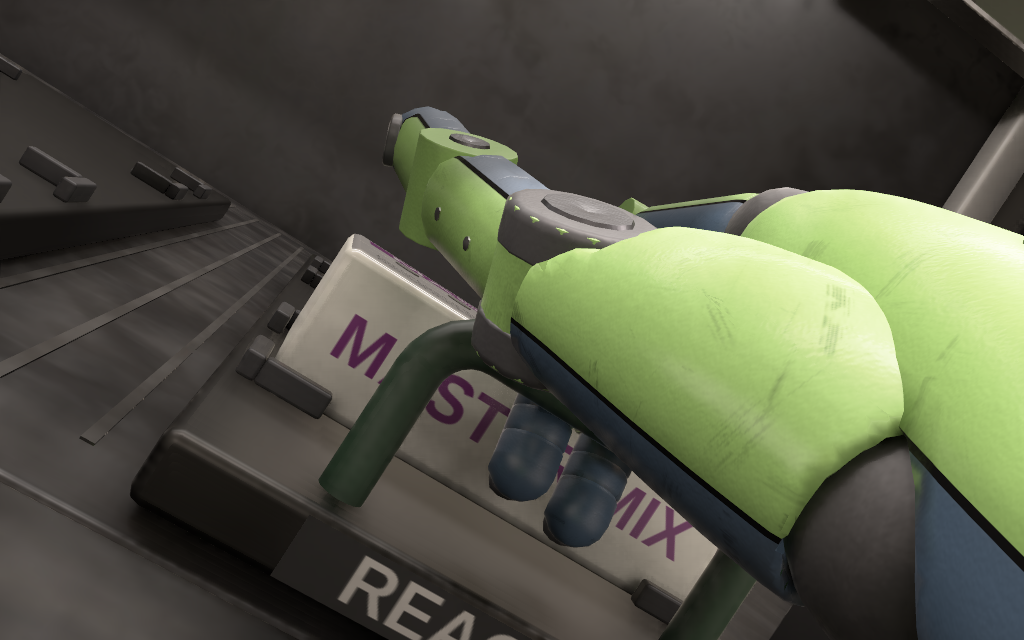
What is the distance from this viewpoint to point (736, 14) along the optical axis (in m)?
0.927

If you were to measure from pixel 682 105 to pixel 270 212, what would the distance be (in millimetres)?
415

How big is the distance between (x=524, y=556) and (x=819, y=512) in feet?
0.495

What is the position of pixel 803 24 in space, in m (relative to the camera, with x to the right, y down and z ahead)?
(0.292, -0.296, 0.939)

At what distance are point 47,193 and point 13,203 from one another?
0.040 metres

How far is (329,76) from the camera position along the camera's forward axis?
87.4 centimetres

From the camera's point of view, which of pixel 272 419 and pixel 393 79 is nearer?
pixel 272 419

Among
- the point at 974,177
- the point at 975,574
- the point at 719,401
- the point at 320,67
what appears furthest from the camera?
the point at 974,177

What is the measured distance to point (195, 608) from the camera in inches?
5.83

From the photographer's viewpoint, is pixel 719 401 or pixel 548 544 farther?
pixel 548 544

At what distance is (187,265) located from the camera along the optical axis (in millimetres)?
420

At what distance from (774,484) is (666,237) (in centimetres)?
3.4

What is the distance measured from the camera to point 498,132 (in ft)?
2.971

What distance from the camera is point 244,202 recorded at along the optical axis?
0.877 meters

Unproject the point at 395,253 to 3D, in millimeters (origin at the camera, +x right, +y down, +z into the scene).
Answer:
(-113, -64, 905)

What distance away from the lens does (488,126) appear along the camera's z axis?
0.903 m

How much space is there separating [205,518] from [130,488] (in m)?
0.020

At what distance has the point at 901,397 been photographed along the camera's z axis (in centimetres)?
7.9

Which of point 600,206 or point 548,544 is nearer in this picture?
point 600,206

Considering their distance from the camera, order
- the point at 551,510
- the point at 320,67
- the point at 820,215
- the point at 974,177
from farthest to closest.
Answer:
the point at 974,177
the point at 320,67
the point at 551,510
the point at 820,215

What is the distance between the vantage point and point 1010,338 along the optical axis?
7.4 cm

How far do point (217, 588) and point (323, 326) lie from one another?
0.267 feet

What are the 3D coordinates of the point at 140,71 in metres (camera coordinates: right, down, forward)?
(-0.336, -0.225, 0.848)
